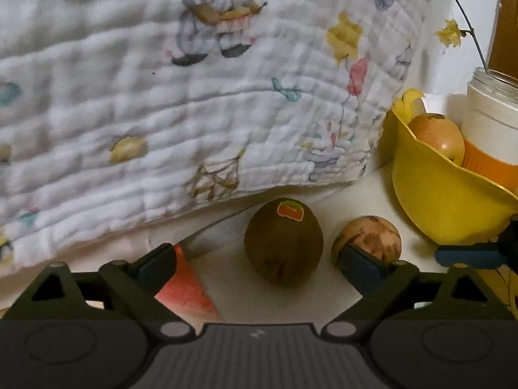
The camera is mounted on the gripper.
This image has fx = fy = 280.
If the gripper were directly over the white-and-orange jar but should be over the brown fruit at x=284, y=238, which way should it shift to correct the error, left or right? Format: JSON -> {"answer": "left"}
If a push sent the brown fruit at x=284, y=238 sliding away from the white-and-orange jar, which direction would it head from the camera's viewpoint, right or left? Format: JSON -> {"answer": "left"}
